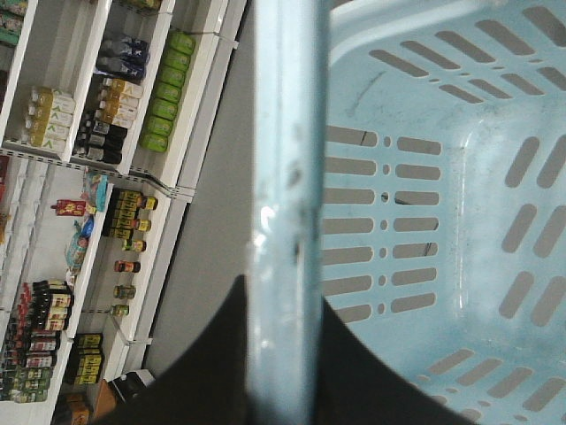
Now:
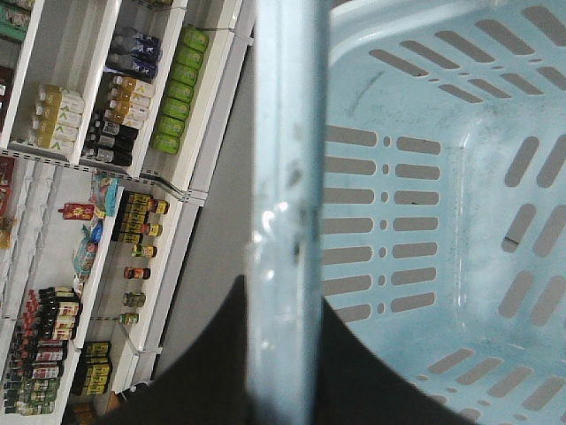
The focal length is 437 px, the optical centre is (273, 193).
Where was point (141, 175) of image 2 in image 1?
[131, 173]
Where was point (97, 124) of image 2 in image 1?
[88, 124]
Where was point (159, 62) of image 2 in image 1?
[147, 64]
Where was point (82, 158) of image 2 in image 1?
[74, 156]
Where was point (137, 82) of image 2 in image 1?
[126, 84]
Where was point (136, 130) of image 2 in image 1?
[125, 129]
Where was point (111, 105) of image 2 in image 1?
[101, 106]
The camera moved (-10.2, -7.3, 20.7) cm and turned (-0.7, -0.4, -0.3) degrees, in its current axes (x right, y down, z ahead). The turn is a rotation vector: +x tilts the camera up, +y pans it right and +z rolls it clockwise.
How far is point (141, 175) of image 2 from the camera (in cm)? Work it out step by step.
In image 1: (131, 173)
Lens distortion: small
Corrected for the turn = (131, 173) rotated by (0.7, 0.4, 0.3) degrees = (134, 167)
Parallax in y = 167 - 175 = -8 px, too small to triangulate
Depth ~ 228.1 cm
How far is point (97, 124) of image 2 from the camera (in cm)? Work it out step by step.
In image 1: (88, 124)
Lens distortion: small
Corrected for the turn = (88, 124) rotated by (0.7, 0.4, 0.3) degrees = (92, 118)
Parallax in y = 118 - 124 = -6 px, too small to triangulate
Depth ~ 193.1 cm
